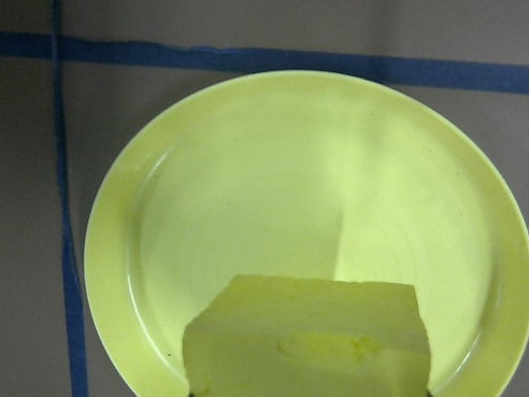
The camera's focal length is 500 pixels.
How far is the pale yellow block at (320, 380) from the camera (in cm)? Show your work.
Actual span ≈ 5.9 cm
Endpoints: (189, 380), (427, 380)
Apparent span = 427 - 189 = 238 px
Distance = focal length * actual span / apparent span = 500 * 5.9 / 238 = 12.4 cm
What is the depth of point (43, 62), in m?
0.216
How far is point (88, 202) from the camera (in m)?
0.235
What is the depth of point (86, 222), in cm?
23.9
